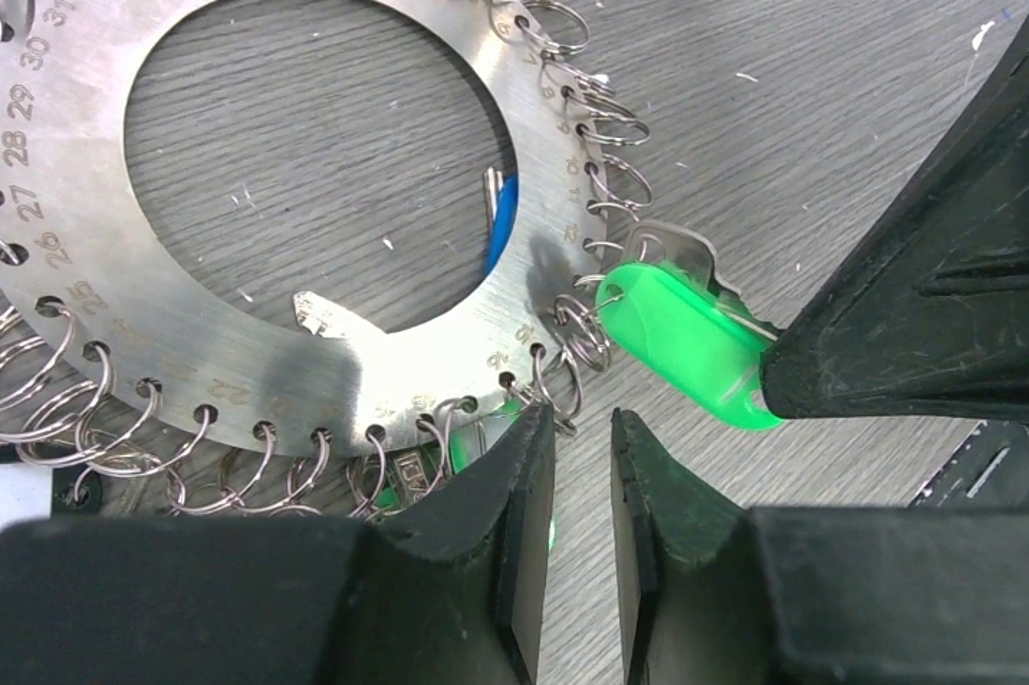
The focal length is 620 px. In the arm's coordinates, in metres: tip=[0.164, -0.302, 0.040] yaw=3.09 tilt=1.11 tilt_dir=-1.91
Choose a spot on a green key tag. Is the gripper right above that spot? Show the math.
Green key tag: at (668, 326)
Spot straight below the gripper: (537, 426)
Gap right in the picture: about 0.004 m
Gap up in the picture: about 0.018 m
Picture right, in the arm's axes = (cos(yaw), sin(yaw)) = (cos(3.09), sin(3.09)) = (-0.999, 0.052)
Picture up, in the arm's axes = (-sin(yaw), cos(yaw)) = (-0.052, -0.999)
Move = gap right * picture right + gap up * picture up = 0.004 * (-0.999, 0.052) + 0.018 * (-0.052, -0.999) = (-0.005, -0.018) m
Target = tip + move = (0.164, -0.302) + (-0.005, -0.018) = (0.159, -0.320) m
Distance to move = sqrt((-0.005)^2 + (-0.018)^2) = 0.019 m
Lined up (within 0.02 m)? 0.019 < 0.02, so yes
